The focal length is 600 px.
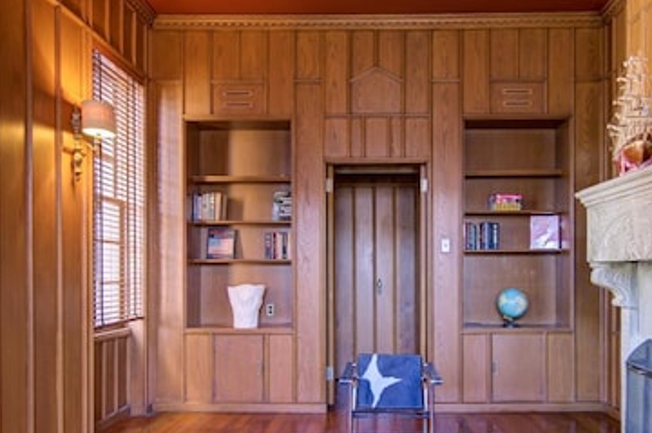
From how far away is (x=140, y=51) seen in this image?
5559 millimetres

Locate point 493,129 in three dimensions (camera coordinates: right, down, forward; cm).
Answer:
(160, -82, 559)

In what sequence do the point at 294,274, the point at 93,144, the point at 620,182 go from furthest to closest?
the point at 294,274, the point at 93,144, the point at 620,182

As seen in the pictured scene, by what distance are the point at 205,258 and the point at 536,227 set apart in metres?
3.06

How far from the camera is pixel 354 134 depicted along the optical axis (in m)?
5.44

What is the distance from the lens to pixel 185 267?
553 cm

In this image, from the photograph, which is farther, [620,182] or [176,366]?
[176,366]

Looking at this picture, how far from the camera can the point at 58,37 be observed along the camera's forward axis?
420 centimetres

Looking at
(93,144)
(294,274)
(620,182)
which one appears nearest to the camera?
(620,182)

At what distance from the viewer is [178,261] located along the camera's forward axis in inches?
218

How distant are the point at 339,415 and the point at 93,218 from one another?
99.1 inches

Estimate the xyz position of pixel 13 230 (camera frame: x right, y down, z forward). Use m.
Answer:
(-1.69, 0.10, 3.61)

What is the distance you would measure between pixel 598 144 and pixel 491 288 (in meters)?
1.61

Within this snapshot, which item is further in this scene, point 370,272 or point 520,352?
point 370,272

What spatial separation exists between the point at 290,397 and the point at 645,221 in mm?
3465

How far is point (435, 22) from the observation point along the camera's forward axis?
5.37 metres

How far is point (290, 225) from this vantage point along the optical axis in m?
5.55

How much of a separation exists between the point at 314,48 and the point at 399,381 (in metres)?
3.15

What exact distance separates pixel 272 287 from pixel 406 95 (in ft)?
7.08

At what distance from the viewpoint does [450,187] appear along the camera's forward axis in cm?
525

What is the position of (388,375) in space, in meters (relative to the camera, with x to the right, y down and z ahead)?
(0.41, 1.04, 3.82)

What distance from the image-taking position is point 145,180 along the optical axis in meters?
5.50
